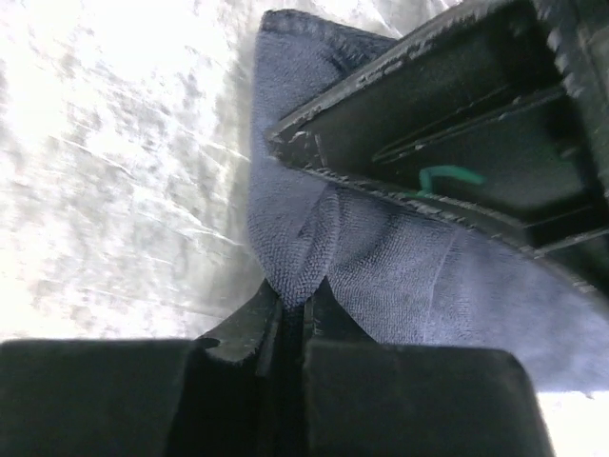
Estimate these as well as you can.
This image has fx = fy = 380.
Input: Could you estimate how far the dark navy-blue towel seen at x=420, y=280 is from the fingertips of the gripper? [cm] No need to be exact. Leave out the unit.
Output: 6
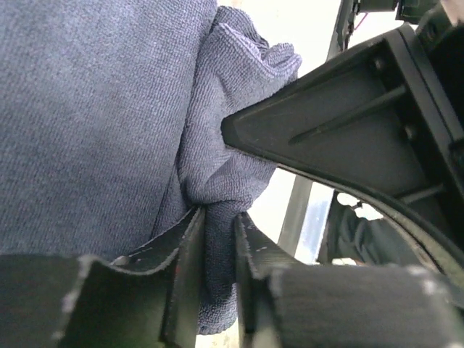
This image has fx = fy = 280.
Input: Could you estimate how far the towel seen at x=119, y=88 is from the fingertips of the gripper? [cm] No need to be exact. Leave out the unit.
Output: 8
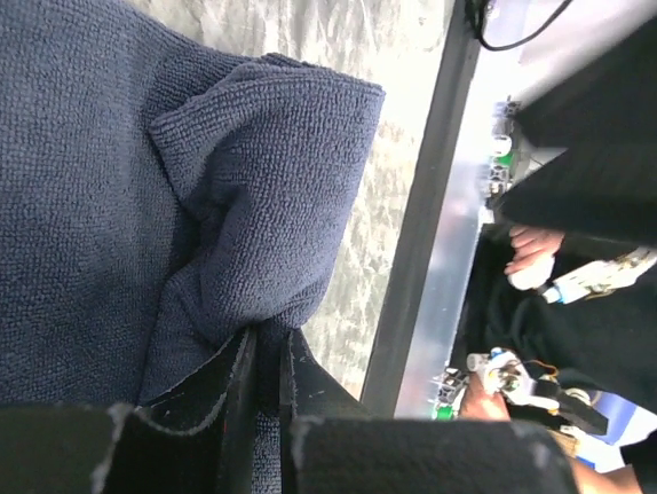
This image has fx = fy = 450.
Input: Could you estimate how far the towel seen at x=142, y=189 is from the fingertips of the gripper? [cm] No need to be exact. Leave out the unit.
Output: 6
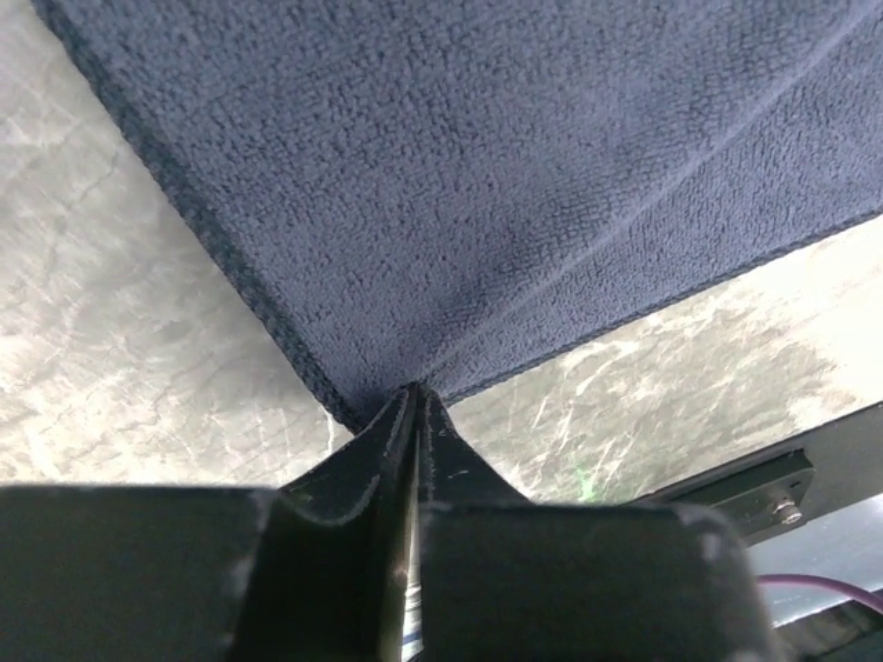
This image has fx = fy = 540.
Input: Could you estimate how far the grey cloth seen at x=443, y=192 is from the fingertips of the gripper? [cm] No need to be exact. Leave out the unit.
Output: 6
